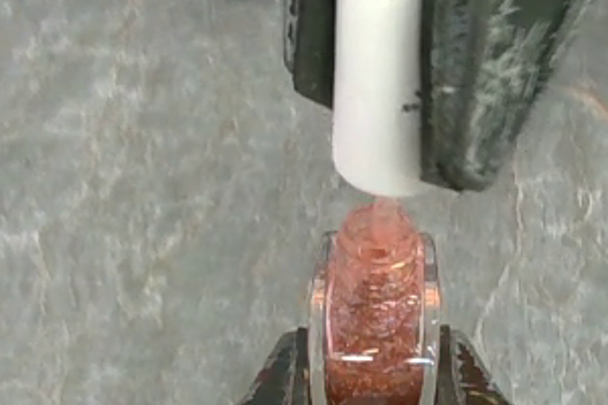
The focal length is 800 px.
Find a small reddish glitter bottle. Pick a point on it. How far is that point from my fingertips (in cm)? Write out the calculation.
Where the fingertips would meet: pixel (381, 348), depth ≈ 14.9 cm
Small reddish glitter bottle: pixel (375, 298), depth ≈ 12.2 cm
Forward = object depth − fingertip depth = 12.2 − 14.9 = -2.7 cm
Right of the fingertips ≈ 0.0 cm
Down from the fingertips ≈ -1.1 cm
Distance = √(forward² + right² + down²) = √((-2.7)² + 0.0² + (-1.1)²) = 2.9 cm
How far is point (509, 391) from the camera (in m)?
0.397
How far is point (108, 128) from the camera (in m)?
0.487
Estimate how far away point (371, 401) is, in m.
0.123
